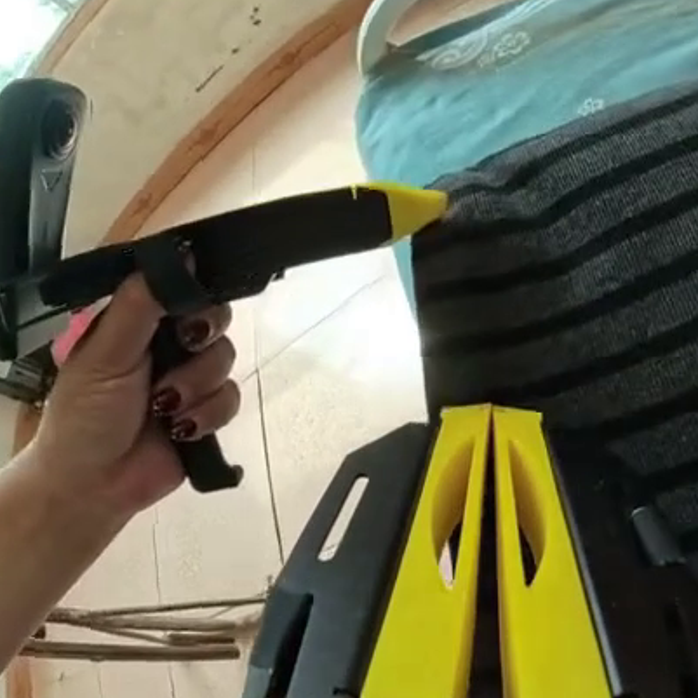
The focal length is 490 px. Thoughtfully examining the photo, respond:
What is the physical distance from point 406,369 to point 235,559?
2.472ft

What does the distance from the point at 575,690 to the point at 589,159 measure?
24.6 cm

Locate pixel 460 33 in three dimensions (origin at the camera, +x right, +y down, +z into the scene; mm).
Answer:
(111, -393, 540)

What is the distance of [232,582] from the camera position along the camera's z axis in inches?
52.81

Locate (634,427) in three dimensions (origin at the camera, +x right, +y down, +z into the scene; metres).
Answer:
(0.113, 0.030, 0.172)

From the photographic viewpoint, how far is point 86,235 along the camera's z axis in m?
3.280

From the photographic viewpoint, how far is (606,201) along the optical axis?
0.697 ft

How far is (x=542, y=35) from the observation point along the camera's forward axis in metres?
0.457

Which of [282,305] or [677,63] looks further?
[282,305]

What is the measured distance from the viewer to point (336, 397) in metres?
1.325

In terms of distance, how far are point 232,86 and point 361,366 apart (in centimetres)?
223.5

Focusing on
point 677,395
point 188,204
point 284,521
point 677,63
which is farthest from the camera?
point 188,204

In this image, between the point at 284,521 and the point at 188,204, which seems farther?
the point at 188,204

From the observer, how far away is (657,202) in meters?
0.196

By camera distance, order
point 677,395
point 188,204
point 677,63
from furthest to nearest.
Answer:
point 188,204, point 677,63, point 677,395

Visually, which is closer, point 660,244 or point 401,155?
point 660,244

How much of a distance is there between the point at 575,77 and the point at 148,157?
310.9 centimetres

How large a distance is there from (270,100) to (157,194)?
975mm

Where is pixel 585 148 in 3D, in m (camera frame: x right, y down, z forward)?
(0.117, -0.110, 0.230)

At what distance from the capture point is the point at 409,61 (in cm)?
56.1

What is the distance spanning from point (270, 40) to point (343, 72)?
63.8 cm

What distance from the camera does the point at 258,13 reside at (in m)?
2.391

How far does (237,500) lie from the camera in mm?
1449
